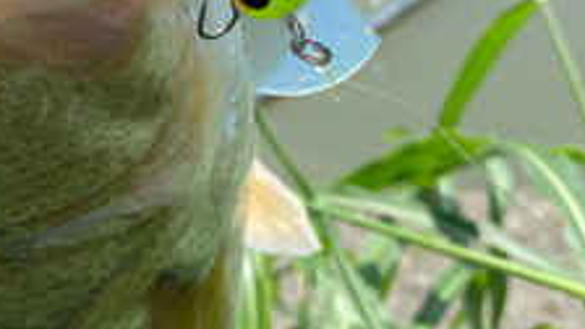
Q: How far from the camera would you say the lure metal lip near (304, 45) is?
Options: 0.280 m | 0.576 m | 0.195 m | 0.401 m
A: 0.280 m
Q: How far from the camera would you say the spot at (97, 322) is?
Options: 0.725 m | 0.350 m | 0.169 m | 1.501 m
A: 0.350 m
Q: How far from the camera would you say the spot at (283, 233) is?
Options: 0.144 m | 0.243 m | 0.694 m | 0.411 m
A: 0.411 m
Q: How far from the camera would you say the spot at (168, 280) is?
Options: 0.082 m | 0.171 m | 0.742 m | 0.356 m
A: 0.356 m
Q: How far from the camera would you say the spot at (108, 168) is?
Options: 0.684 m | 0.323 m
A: 0.323 m
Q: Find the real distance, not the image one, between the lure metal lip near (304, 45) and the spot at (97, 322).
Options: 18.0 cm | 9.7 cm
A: 9.7 cm
